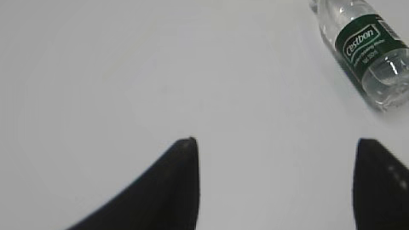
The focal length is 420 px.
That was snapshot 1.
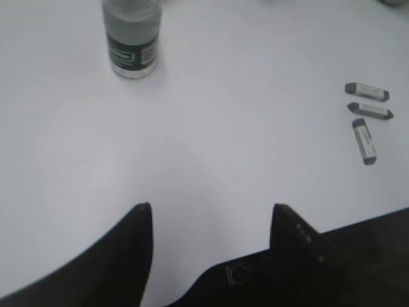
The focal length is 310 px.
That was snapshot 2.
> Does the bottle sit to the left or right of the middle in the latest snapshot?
Left
